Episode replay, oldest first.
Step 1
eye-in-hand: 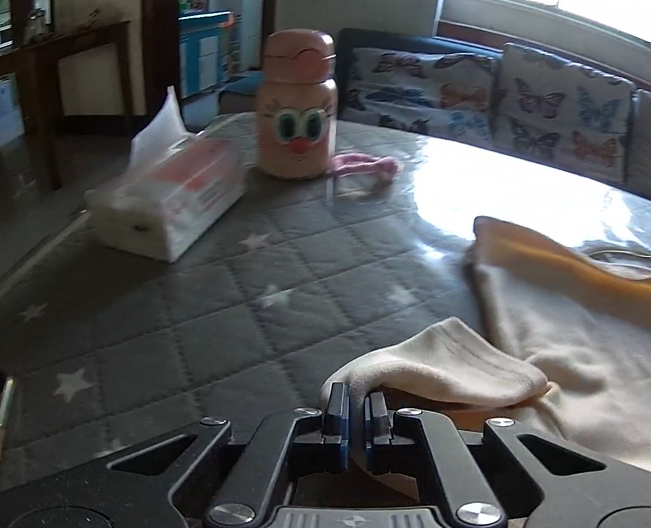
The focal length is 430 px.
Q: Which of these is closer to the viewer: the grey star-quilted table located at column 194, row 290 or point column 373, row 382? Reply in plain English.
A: Point column 373, row 382 is in front.
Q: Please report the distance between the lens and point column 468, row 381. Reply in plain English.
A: I'd estimate 19.2 cm.
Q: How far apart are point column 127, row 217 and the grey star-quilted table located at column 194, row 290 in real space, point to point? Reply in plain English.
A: Roughly 7.9 cm.
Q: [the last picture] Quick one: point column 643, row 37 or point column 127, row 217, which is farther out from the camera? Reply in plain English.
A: Point column 643, row 37 is further.
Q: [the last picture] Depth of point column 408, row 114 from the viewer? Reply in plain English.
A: Somewhere near 153.1 cm.
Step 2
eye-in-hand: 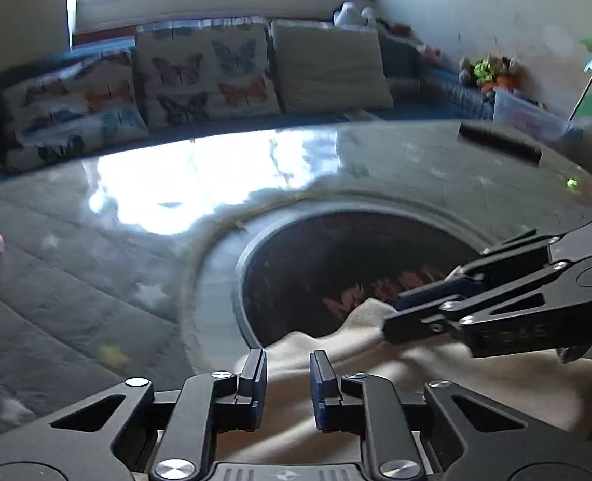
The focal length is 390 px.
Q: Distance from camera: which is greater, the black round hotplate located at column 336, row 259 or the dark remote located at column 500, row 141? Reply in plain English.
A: Looks like the dark remote.
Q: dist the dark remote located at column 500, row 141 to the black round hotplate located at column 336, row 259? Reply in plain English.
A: About 48.9 cm apart.
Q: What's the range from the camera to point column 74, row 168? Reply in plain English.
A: Around 44.1 cm.
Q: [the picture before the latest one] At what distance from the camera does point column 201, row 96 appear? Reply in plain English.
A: Approximately 314.1 cm.
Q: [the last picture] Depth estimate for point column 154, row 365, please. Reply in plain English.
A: Close to 21.7 cm.
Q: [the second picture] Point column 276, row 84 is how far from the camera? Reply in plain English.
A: Estimated at 173.5 cm.
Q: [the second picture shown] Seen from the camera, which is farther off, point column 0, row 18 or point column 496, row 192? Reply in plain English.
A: Probably point column 0, row 18.
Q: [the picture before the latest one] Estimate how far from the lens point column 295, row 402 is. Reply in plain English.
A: About 22.0 cm.
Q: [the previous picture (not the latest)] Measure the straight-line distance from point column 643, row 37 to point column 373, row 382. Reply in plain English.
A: Looks like 296.7 cm.
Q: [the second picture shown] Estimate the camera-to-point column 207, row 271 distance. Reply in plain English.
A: 29.5 cm from the camera.
